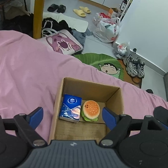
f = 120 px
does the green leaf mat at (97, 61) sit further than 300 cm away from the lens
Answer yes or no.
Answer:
No
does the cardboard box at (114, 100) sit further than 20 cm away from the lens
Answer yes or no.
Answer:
Yes
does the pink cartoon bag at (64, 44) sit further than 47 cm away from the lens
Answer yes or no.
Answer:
Yes
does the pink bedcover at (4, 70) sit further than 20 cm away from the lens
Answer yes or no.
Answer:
Yes
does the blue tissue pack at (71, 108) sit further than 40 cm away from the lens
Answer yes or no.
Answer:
No
